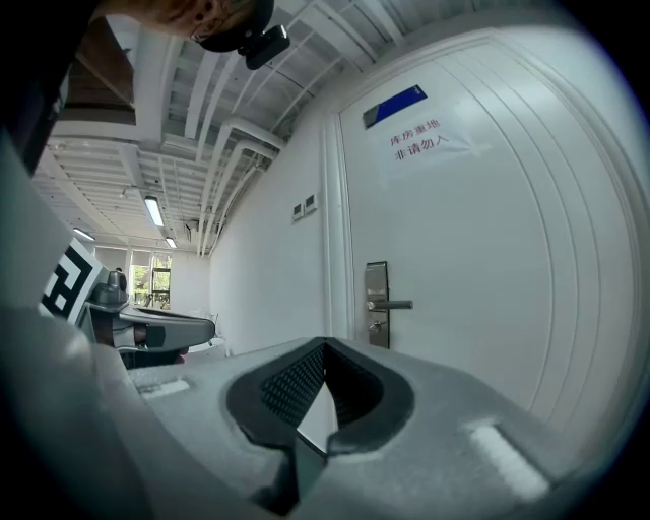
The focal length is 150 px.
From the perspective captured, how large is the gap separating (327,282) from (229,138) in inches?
55.28

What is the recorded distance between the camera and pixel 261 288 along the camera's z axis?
42.55 inches

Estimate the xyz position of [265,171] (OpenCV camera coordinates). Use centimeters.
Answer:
(-58.2, -84.9, 130.6)

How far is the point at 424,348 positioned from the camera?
13.21 inches

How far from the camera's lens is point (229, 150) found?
3.551 feet

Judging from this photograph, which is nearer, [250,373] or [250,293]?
[250,373]

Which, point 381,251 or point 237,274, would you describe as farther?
point 237,274

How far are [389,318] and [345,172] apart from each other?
0.584 metres

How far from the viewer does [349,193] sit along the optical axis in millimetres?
573

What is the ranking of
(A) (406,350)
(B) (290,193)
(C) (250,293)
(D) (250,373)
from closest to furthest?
(D) (250,373), (A) (406,350), (B) (290,193), (C) (250,293)

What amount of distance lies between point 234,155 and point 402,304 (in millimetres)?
1614

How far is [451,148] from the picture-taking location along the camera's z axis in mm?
309

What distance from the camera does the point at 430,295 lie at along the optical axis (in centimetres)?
34.8

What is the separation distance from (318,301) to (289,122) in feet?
4.730

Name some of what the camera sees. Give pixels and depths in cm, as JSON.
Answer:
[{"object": "key", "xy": [378, 328], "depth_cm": 43.2}]

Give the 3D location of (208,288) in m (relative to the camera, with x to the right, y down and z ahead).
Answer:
(-3.456, 0.878, 3.844)

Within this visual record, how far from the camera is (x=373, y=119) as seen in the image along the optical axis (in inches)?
19.72

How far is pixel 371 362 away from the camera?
71 millimetres
